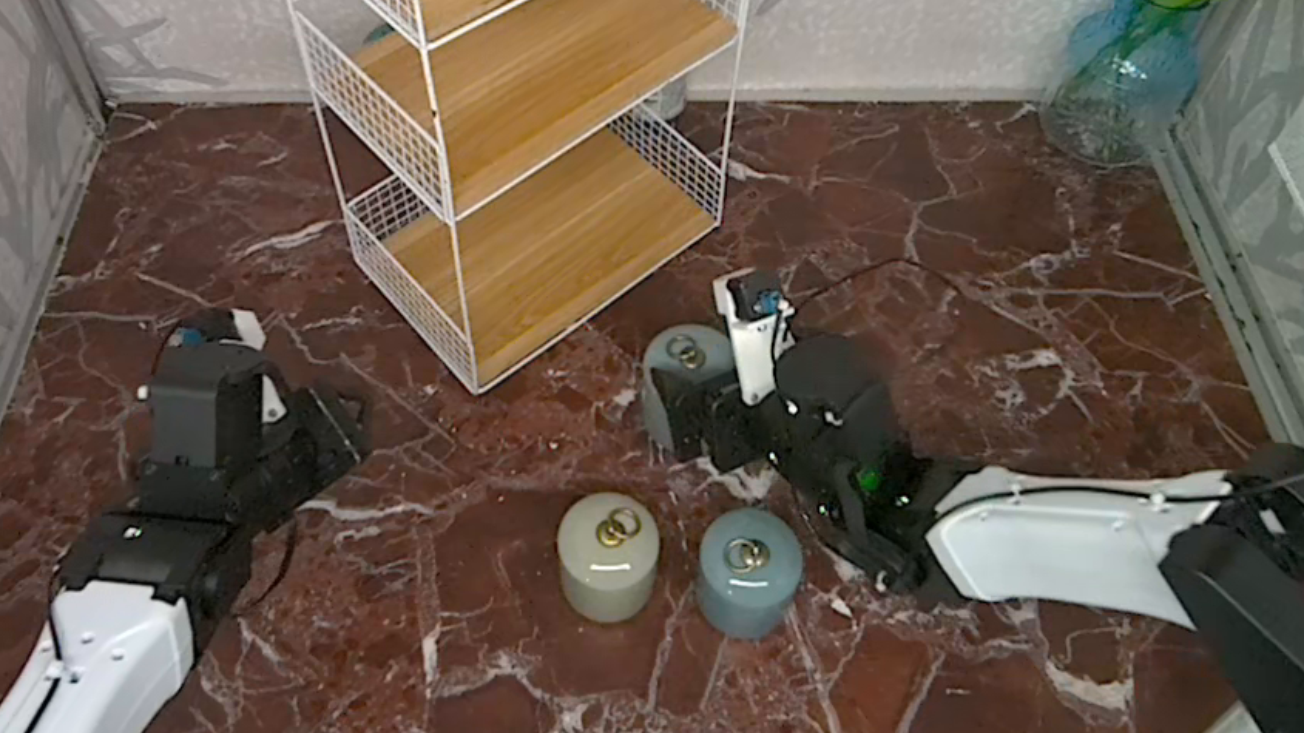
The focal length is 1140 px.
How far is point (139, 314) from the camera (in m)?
1.064
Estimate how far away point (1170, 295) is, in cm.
107.9
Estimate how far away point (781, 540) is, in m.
0.827
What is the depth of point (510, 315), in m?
1.042
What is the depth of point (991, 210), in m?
1.151
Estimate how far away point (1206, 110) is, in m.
1.239
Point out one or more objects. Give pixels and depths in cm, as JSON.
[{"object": "blue glass vase", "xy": [1127, 81], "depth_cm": 111.1}]
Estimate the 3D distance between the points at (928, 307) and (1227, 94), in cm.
43.3
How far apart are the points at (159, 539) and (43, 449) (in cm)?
44.2
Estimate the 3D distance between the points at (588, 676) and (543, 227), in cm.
42.0
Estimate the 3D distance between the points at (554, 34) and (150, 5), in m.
0.491
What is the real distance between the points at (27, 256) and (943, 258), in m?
0.916
